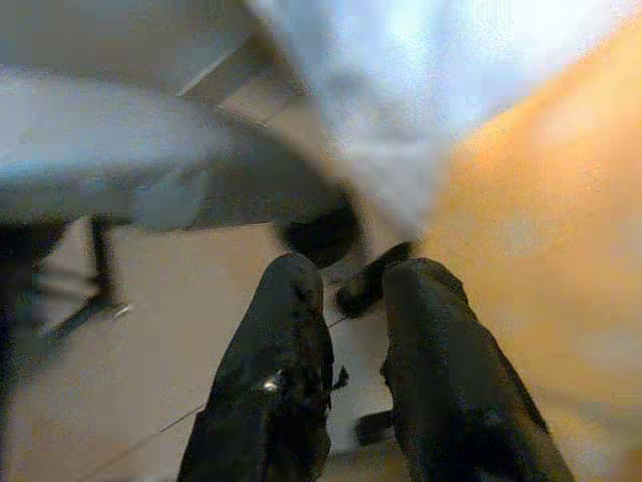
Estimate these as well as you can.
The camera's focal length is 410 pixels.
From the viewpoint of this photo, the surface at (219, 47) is 37.9 inches away.
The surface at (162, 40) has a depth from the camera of 35.9 inches.
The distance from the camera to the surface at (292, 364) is 2.5 inches.
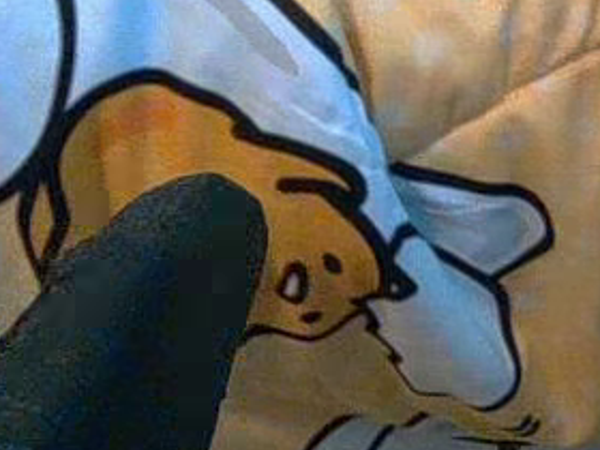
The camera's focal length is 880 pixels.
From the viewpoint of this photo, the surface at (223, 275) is 3.7 inches away.
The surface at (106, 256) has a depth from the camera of 3.3 inches.
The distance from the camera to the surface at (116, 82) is 12.3 inches.
